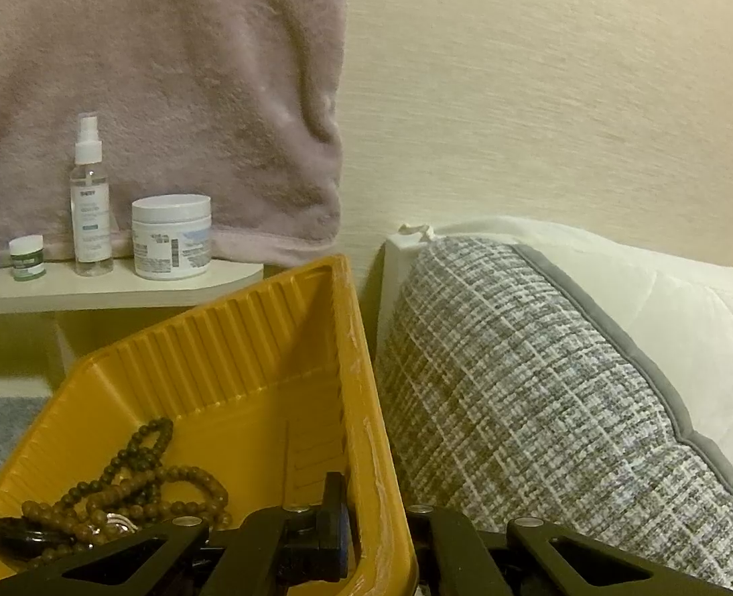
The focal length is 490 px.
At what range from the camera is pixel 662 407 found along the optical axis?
0.199 meters

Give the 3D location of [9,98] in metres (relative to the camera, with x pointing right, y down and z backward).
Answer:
(-0.300, -0.183, -0.324)

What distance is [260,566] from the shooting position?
6.6 centimetres

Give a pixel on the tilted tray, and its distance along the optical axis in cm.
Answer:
(234, 371), 32.6 cm

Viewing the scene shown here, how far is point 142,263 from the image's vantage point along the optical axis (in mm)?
350

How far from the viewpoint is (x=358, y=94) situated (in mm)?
438

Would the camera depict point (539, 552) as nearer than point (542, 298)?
Yes

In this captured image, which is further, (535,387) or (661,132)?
(661,132)

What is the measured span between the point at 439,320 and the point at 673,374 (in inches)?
8.83

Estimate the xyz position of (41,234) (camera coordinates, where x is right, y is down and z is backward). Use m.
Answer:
(-0.284, -0.065, -0.372)

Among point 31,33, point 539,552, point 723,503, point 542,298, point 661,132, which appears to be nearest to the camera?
point 539,552

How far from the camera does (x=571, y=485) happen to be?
187 millimetres

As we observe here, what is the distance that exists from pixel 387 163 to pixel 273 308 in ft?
0.705

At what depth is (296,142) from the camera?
39.2cm

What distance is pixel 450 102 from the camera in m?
0.456

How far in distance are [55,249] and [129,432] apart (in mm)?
189

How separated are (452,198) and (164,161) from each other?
27.3 centimetres

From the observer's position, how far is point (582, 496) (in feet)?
0.593
